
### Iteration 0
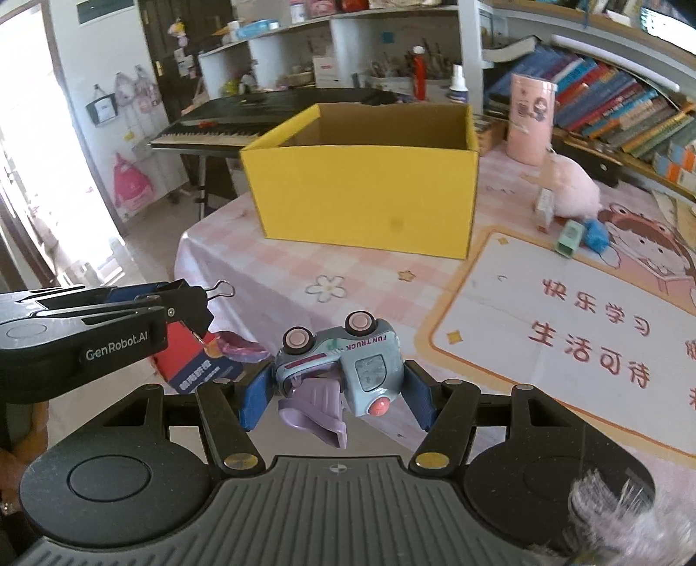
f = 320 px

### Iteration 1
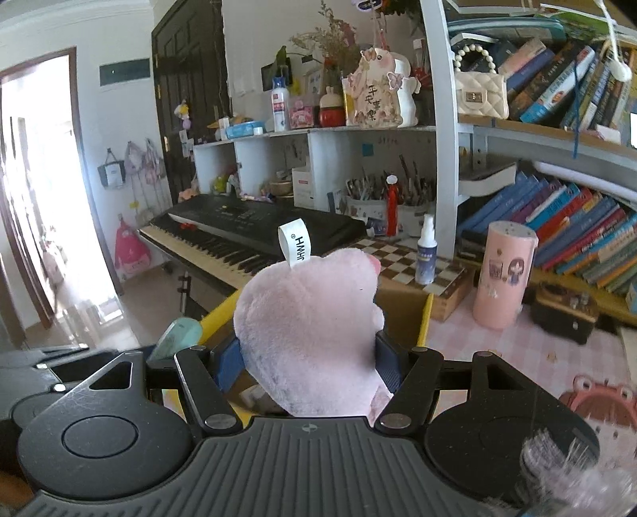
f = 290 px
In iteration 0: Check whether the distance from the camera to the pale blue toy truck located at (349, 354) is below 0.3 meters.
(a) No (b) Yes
b
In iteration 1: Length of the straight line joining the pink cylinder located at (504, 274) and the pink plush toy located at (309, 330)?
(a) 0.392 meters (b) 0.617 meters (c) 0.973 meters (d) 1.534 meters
a
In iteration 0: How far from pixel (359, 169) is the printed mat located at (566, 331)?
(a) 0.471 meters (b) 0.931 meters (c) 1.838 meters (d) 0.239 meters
d
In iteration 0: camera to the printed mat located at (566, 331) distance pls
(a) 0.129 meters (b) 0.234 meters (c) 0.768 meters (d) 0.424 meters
b
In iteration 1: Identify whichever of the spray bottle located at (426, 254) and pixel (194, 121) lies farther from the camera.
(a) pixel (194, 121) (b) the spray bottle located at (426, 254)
a
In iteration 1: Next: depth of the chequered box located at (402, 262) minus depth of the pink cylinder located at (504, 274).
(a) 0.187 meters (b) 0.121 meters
a
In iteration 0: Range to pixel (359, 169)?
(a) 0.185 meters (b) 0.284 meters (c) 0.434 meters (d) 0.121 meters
b
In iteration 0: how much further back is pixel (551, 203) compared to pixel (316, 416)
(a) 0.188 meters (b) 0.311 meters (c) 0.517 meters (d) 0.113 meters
a
